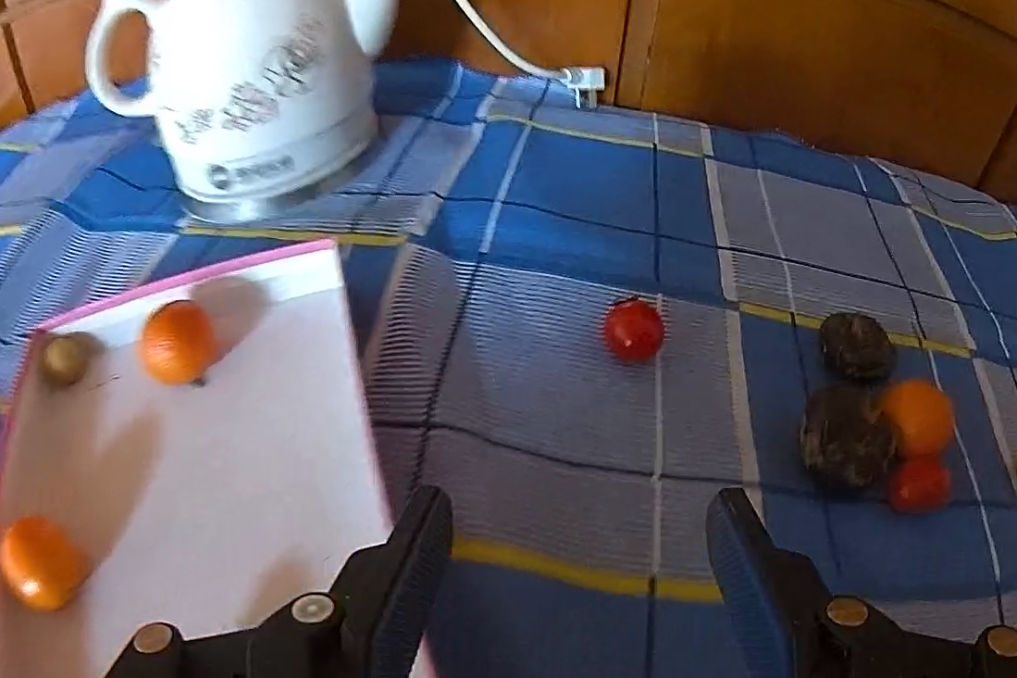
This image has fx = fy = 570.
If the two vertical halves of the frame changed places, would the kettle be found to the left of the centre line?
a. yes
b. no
b.

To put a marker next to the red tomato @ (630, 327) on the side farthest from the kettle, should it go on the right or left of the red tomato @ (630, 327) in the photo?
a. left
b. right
b.

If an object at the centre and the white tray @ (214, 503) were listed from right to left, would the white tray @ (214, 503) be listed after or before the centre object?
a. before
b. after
b.

